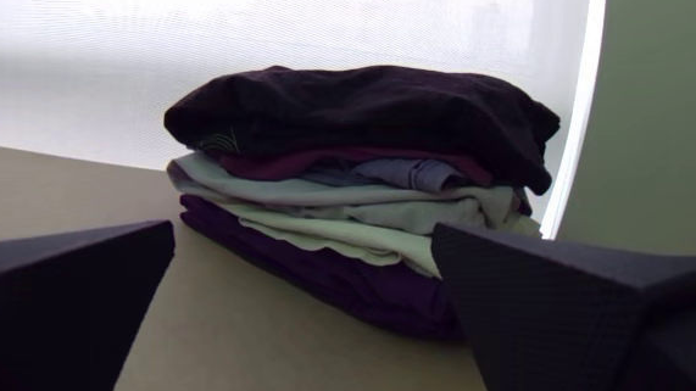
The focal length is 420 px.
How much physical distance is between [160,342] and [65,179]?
1.061 ft

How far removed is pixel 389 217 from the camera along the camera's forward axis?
0.944 feet

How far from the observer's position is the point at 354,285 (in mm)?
305

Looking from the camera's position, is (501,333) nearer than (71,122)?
Yes

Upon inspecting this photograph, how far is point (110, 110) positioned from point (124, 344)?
2.027 feet

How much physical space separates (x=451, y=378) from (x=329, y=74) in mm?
258

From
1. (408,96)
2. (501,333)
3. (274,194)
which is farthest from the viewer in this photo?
(274,194)

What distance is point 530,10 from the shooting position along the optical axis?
24.36 inches

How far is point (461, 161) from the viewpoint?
0.892ft

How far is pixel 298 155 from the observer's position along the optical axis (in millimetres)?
332

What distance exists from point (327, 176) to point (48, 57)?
1.780 ft

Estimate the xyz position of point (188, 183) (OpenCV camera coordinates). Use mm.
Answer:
(-150, -9, 377)

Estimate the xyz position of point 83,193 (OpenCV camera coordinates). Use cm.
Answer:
(-31.1, 0.8, 42.7)

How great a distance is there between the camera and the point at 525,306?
0.072 meters

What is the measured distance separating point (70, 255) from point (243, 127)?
0.302 meters

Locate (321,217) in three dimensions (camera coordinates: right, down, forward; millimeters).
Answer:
(-20, 17, 315)

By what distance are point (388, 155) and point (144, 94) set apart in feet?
1.509

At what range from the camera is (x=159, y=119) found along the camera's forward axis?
1.951ft

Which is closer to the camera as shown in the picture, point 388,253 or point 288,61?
point 388,253

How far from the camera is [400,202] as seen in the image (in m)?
0.287

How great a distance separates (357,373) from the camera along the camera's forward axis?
0.869 ft

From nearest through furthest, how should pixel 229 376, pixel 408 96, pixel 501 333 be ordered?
pixel 501 333 < pixel 229 376 < pixel 408 96

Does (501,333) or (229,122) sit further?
(229,122)
